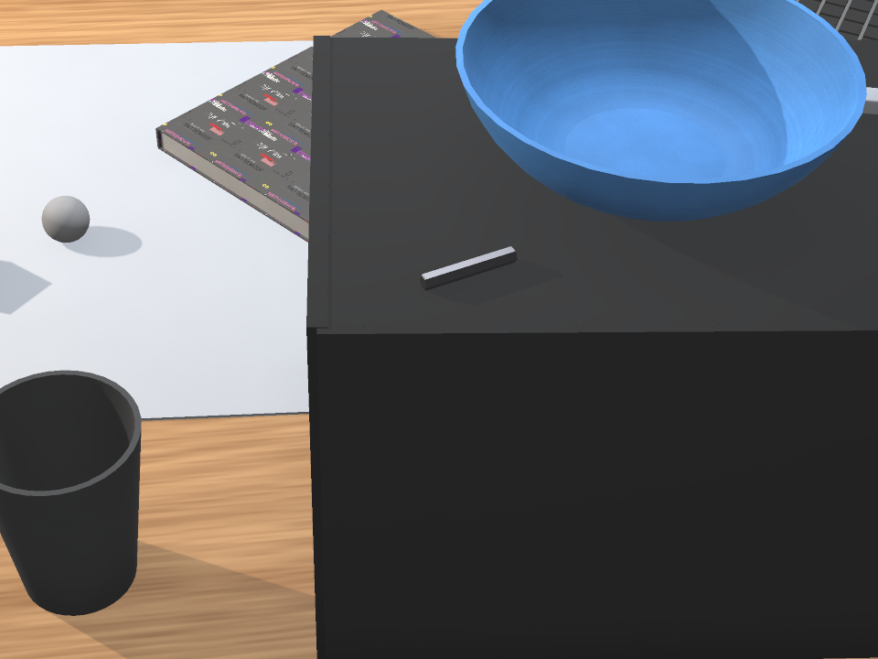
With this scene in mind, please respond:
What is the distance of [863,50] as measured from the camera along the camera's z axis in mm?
751

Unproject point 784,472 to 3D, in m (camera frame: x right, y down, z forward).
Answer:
(0.149, 0.062, 0.649)

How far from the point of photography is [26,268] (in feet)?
3.09

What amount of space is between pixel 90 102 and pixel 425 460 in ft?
1.82

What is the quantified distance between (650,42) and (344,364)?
0.764ft

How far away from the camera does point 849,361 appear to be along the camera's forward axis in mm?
606

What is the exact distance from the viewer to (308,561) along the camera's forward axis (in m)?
0.78

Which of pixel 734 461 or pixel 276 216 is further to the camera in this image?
pixel 276 216

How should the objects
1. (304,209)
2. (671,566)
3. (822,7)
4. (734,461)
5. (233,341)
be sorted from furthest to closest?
(822,7), (304,209), (233,341), (671,566), (734,461)

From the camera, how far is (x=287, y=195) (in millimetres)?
978

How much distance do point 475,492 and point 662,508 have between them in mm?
84

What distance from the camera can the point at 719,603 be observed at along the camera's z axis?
710 millimetres

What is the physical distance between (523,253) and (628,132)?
0.10m

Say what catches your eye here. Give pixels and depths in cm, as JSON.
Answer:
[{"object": "bowl", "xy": [661, 98], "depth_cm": 70.3}, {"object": "cup", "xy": [82, 522], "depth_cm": 69.3}]

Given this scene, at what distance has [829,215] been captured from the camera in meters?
0.65

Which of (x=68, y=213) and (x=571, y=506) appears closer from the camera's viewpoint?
(x=571, y=506)

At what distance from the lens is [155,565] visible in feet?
2.54

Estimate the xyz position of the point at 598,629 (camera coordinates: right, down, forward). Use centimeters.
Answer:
(7.6, 14.3, 71.8)
